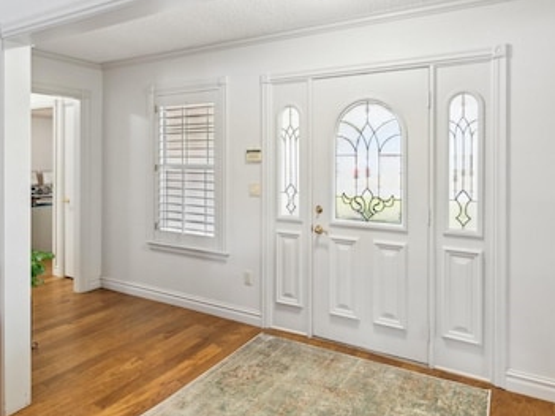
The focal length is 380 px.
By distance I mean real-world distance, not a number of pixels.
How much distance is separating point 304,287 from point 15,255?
178 centimetres

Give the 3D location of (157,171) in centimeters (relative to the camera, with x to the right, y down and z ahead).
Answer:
(-110, -40, 394)

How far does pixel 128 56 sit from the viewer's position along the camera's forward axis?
12.6 ft

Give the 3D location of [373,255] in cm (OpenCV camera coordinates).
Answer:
(72, 32, 266)

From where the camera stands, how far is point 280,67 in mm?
2933

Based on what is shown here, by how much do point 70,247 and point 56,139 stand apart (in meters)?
1.24

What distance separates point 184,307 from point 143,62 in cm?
239

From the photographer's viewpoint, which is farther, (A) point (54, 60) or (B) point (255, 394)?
(A) point (54, 60)

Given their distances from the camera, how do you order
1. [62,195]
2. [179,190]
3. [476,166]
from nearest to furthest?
[476,166], [179,190], [62,195]

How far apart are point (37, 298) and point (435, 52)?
4.39m

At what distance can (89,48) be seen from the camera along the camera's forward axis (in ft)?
11.8

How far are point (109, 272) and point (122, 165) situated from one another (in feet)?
3.78

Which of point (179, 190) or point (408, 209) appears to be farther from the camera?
point (179, 190)

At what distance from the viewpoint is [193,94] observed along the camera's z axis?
354 centimetres

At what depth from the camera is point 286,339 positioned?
3074mm

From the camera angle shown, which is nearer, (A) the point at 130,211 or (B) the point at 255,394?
(B) the point at 255,394

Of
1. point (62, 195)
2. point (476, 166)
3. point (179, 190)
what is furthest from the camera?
point (62, 195)

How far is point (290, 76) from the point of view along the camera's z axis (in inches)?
113

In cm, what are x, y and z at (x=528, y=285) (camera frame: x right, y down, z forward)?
(150, 46, 205)

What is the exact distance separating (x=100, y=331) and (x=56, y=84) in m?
2.28

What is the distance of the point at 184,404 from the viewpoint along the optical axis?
2414 millimetres

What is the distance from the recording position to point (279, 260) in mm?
3157

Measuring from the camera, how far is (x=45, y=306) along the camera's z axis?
4147mm
